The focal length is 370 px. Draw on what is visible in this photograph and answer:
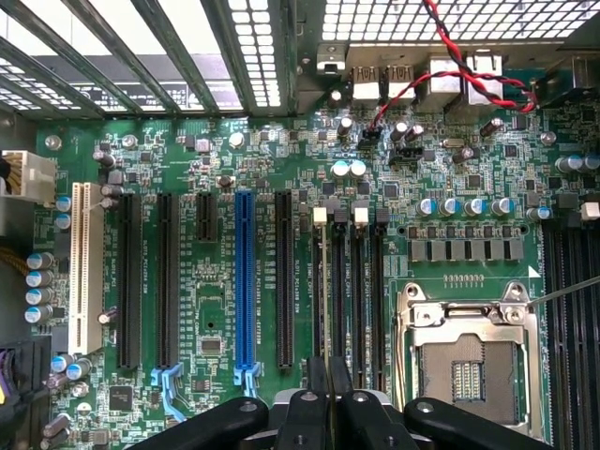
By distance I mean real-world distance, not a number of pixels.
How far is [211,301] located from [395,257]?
10.1cm

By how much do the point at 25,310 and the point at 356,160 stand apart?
7.67 inches

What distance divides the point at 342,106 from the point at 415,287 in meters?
0.106

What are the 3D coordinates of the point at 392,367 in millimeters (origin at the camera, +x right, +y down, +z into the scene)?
(49, 73, 193)

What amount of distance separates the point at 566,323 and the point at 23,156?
0.949ft

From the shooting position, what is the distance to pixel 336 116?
20.4 centimetres

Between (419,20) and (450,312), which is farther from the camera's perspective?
(450,312)

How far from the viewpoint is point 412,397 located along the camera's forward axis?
0.192m

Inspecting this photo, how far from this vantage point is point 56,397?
0.631 ft

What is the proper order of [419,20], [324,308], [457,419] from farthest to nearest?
[324,308] > [419,20] > [457,419]

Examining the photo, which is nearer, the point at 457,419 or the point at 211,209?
the point at 457,419

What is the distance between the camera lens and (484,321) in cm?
19.3

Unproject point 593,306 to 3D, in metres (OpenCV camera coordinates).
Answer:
(0.157, 0.041, 0.194)

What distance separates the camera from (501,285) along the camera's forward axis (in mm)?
198

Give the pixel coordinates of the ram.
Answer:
(324,301)

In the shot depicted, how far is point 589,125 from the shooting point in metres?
0.203

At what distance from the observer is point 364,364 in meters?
0.193

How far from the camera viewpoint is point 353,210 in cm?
18.3
